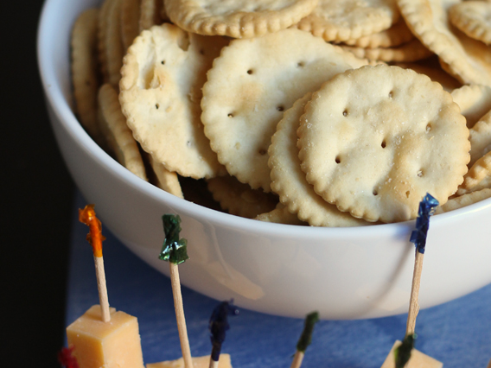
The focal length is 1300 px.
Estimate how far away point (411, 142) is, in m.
0.37
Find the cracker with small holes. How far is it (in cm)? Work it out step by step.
Position in the image: (383, 142)
Endpoints: (299, 136), (468, 149)
Size in the image = sqrt((468 - 299)**2 + (149 - 136)**2) = 169 px
Actual size ~ 4.8 cm
Depth = focal length * actual size / size in the image = 1300 * 4.8 / 169 = 36.9 cm
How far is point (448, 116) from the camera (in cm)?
37.4
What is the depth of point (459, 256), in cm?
36.2
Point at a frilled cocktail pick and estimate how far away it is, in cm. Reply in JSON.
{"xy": [175, 259], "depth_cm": 34.8}
